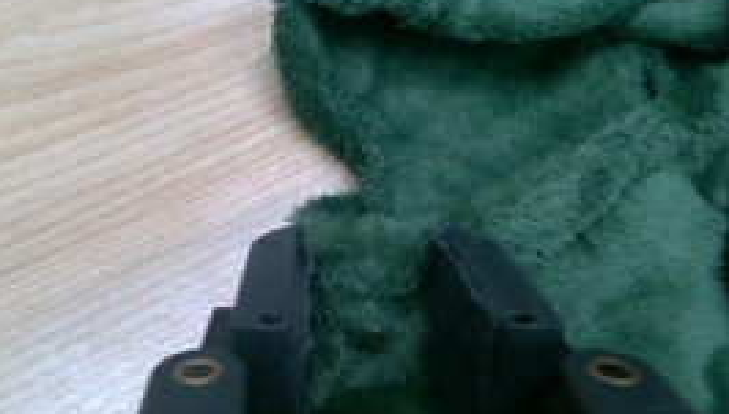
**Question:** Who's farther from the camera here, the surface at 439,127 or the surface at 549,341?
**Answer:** the surface at 439,127

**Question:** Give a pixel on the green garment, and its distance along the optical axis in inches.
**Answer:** 549,108, 5.4 in

